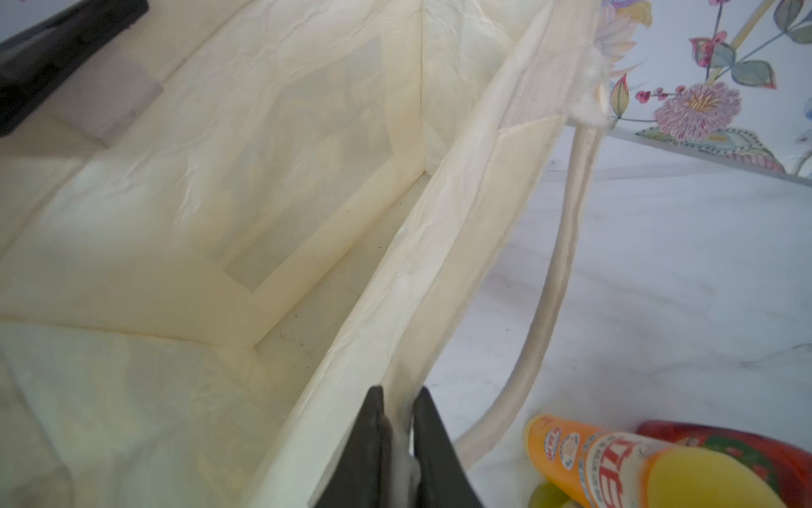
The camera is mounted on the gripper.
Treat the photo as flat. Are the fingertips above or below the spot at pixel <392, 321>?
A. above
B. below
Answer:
B.
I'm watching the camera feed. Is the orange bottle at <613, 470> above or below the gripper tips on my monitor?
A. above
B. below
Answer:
B.
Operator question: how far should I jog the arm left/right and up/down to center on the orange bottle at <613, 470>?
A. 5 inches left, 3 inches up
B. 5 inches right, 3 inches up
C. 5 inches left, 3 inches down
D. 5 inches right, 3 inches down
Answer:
D.
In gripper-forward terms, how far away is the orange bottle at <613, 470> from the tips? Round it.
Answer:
1 inch
